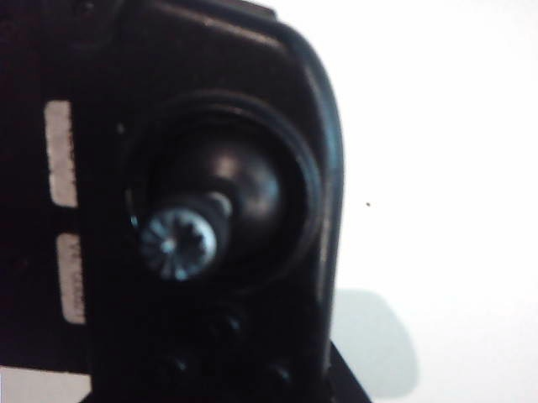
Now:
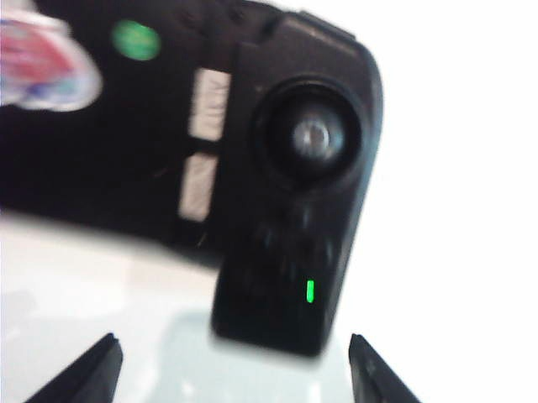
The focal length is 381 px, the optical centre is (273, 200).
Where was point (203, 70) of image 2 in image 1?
[51, 104]
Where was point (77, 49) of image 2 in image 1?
out of view
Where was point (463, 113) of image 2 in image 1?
[471, 106]
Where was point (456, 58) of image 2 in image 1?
[448, 27]
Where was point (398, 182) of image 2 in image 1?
[394, 214]
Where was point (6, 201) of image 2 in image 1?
out of view
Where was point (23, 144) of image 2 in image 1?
out of view
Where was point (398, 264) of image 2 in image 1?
[411, 321]
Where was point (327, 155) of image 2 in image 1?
[259, 215]
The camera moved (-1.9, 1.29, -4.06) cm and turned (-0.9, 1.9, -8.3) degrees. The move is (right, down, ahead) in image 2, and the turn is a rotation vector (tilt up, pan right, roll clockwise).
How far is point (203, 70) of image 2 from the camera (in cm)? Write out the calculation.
In image 1: (51, 104)
Lens distortion: small
With the camera's turn undone = (51, 104) rotated by (0.9, -1.9, 8.3) degrees = (50, 63)
Shift in x = 50 - 203 = -153 px
Pixels from centre = 50 - 273 = -223 px
Depth = (focal length * move right - pixels from centre * move ahead) / shift = (381 * (-1.9) - (-223) * (-4.06)) / (-153) = (-723.9 - 905.38) / (-153) = -1629.28 / (-153) = 10.6 cm
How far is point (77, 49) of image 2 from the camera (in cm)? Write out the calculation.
In image 1: out of view, so can't triangulate
Estimated depth ≈ 11.0 cm
